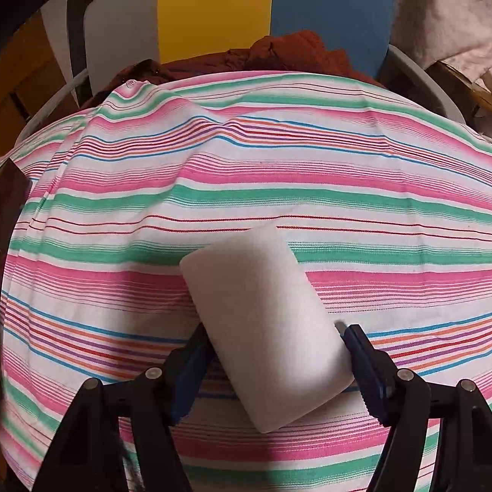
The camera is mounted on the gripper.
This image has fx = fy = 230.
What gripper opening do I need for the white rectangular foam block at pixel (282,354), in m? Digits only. 0.050
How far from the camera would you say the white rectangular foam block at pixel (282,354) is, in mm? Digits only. 91
